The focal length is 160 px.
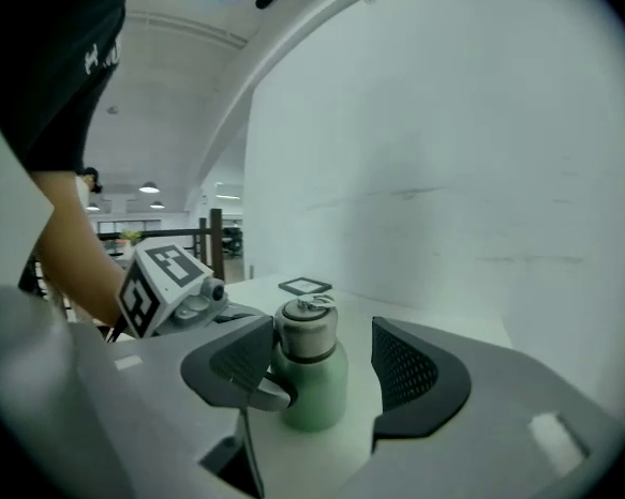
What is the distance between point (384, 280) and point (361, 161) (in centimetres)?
32.7

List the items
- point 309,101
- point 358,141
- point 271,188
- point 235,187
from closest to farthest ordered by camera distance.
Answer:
point 358,141 → point 309,101 → point 271,188 → point 235,187

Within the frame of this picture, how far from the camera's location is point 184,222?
5.093m

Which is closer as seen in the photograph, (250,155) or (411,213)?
(411,213)

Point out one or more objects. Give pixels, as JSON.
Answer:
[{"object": "steel lid", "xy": [306, 332]}]

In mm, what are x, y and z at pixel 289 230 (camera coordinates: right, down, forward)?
(-91, -75, 645)

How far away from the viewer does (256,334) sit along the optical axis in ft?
0.256

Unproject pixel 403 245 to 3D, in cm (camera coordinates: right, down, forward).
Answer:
(21.3, -0.8, 34.7)

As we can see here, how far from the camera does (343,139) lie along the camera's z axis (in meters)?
0.427

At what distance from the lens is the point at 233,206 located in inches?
172.80

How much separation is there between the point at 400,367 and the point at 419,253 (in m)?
0.333

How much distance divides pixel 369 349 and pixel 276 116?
1.002 m

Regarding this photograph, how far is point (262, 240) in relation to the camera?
821 mm

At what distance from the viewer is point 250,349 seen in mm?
73

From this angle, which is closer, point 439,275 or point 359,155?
point 439,275

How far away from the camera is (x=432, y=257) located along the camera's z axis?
30.2 cm

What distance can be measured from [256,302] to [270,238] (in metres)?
0.379

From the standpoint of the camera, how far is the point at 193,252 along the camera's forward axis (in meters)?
1.935
